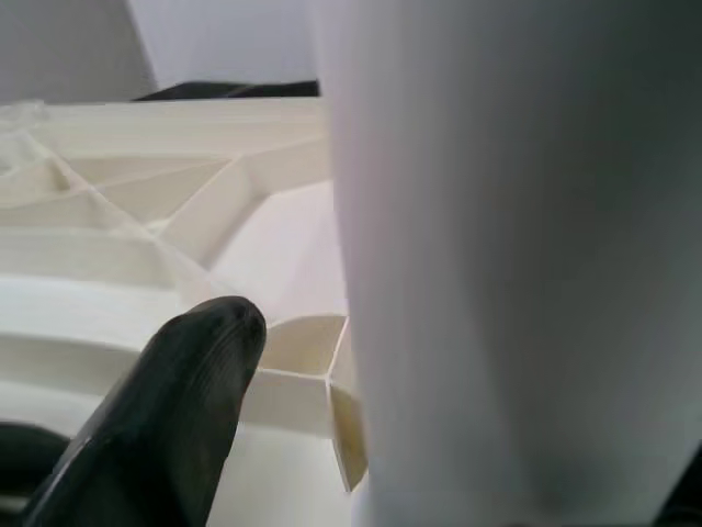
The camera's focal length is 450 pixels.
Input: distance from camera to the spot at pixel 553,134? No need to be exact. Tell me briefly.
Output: The depth of the spot at pixel 553,134 is 0.07m.
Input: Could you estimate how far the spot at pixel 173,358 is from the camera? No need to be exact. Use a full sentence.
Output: Along the camera's viewing axis, the spot at pixel 173,358 is 0.07m out.
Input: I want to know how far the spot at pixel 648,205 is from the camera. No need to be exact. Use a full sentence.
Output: From the lens, the spot at pixel 648,205 is about 0.07m away.
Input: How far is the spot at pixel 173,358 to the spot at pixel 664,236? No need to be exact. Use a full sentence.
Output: The spot at pixel 173,358 and the spot at pixel 664,236 sit about 0.08m from each other.
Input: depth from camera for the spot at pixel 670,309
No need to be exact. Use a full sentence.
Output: The spot at pixel 670,309 has a depth from the camera of 0.07m.
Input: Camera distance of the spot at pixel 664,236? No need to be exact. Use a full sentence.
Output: By my estimate, the spot at pixel 664,236 is 0.07m from the camera.
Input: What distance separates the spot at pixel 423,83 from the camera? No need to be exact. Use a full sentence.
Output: In camera coordinates, the spot at pixel 423,83 has a depth of 0.07m.
